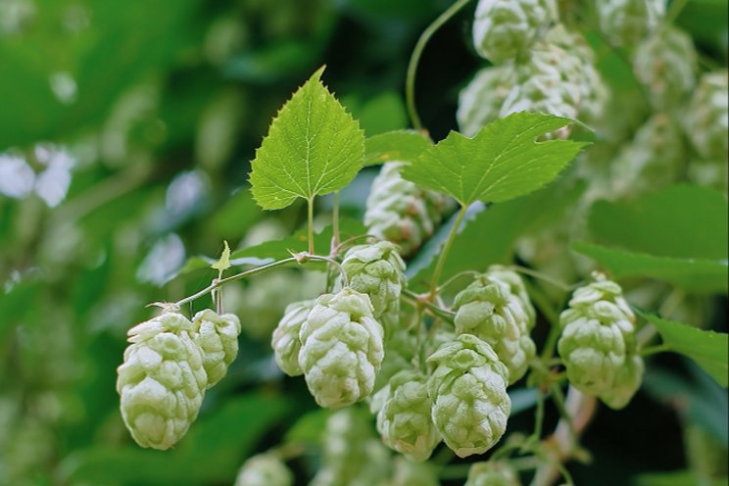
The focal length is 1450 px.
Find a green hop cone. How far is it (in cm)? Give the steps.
Location: (161, 380)
Edges: (155, 448), (168, 312)
Span in pixels = sqrt((168 - 155)^2 + (448 - 312)^2) = 137 px
Real span ≈ 3.5 cm
Depth = focal length * real span / span in pixels = 1450 * 3.5 / 137 = 37.0 cm
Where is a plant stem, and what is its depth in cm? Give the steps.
Location: (445, 254)
Edges: (428, 299), (462, 206)
Span in pixels = sqrt((462 - 428)^2 + (299 - 206)^2) = 99 px
Real span ≈ 2.9 cm
Depth = focal length * real span / span in pixels = 1450 * 2.9 / 99 = 42.5 cm
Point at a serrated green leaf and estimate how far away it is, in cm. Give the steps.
Location: (495, 159)
Edges: (403, 176), (583, 143)
Span in pixels = sqrt((583 - 403)^2 + (176 - 143)^2) = 183 px
Real span ≈ 5.2 cm
Depth = focal length * real span / span in pixels = 1450 * 5.2 / 183 = 41.2 cm
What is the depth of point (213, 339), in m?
0.39
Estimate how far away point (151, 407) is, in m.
0.36
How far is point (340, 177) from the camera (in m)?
0.41
